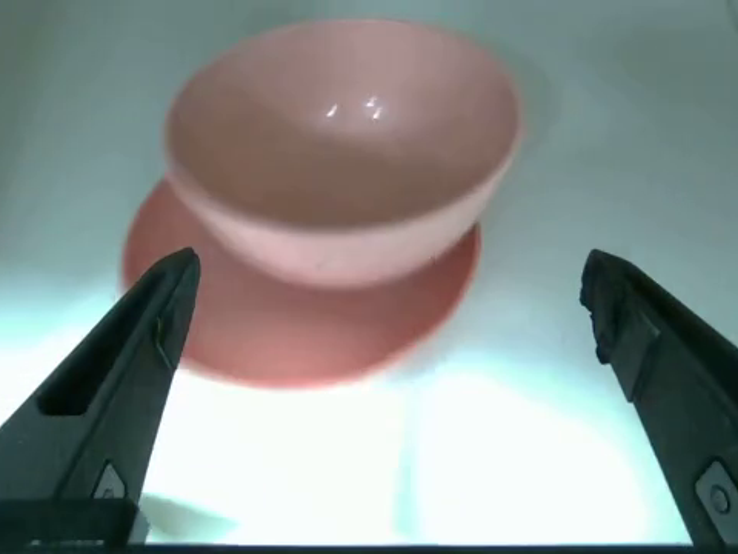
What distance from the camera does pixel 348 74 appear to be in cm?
23.7

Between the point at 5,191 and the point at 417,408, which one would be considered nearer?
the point at 417,408

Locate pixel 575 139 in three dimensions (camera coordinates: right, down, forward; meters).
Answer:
(0.109, -0.073, 0.262)

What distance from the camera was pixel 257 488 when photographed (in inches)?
7.08

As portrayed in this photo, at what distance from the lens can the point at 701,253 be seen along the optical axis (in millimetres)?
219

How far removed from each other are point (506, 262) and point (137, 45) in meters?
0.297

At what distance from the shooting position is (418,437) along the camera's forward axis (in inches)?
7.28

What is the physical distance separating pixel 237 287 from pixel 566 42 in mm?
261

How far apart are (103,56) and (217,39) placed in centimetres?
7.9

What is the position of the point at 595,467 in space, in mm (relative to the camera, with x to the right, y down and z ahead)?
(81, 68, 176)

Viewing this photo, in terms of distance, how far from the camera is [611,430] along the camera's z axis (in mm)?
182

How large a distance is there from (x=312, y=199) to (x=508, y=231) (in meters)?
0.094

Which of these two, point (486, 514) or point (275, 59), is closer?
point (486, 514)

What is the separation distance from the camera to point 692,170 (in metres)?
0.244

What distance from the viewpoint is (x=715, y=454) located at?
77 mm

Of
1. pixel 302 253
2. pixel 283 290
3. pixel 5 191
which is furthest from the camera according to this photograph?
pixel 5 191

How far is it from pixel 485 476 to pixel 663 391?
99 mm

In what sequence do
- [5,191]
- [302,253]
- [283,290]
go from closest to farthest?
1. [302,253]
2. [283,290]
3. [5,191]

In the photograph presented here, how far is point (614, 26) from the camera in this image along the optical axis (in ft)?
1.055

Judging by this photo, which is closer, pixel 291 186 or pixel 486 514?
pixel 486 514

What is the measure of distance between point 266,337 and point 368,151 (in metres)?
0.108

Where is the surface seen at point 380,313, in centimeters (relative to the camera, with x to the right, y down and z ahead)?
(0.4, 1.5, 19.8)

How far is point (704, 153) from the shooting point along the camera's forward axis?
9.82 inches
